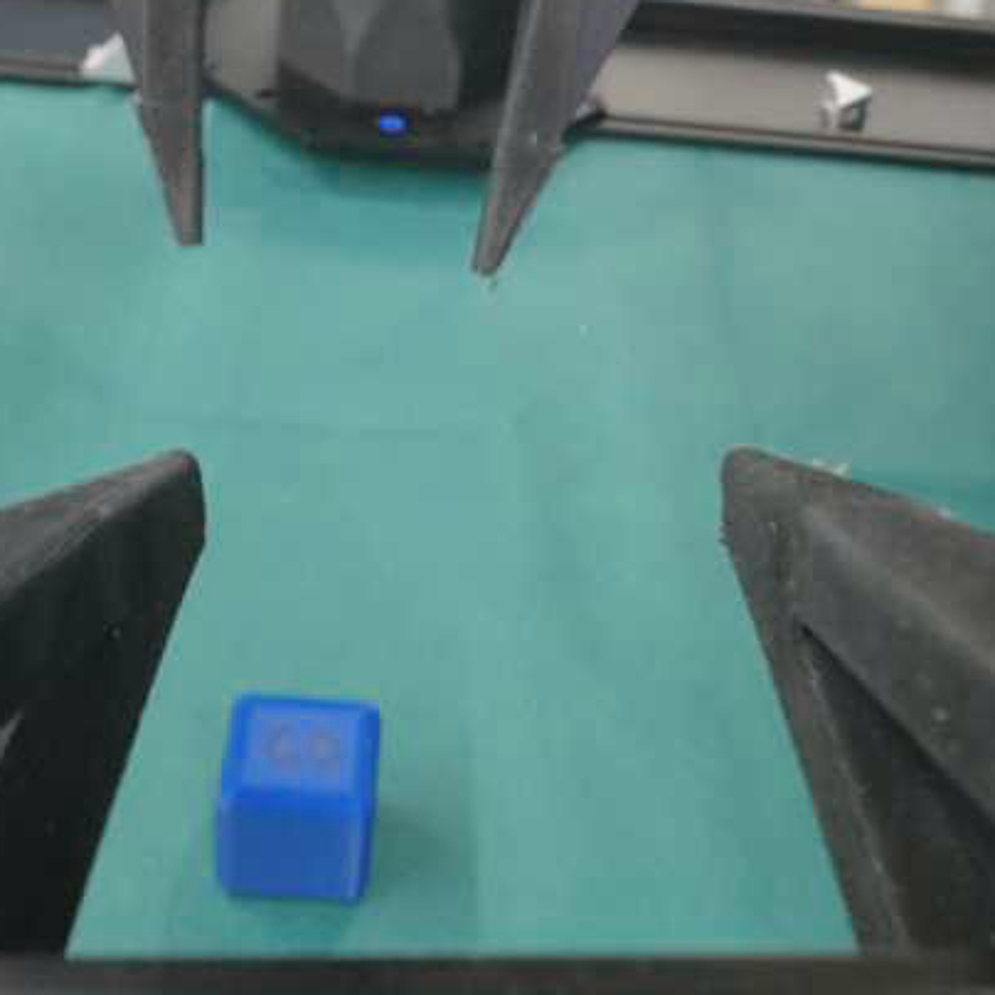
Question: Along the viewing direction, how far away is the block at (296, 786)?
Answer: 15.7 in

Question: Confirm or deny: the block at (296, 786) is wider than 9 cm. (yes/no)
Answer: no

